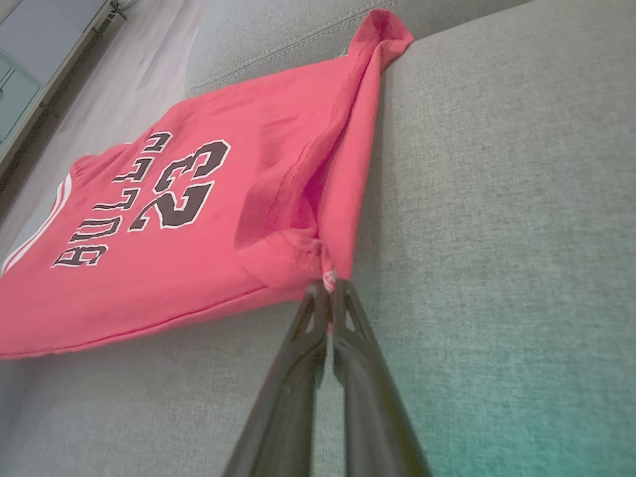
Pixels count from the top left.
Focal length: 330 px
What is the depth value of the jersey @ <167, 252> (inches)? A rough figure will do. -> It's 8 in away.
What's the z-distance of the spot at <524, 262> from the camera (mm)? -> The spot at <524, 262> sits about 121 mm away.
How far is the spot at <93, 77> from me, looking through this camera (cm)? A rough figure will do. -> That's 220 cm.
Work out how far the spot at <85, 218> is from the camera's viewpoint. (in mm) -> It's 310 mm away.
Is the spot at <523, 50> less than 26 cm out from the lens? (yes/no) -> yes
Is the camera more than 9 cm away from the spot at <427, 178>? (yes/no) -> yes
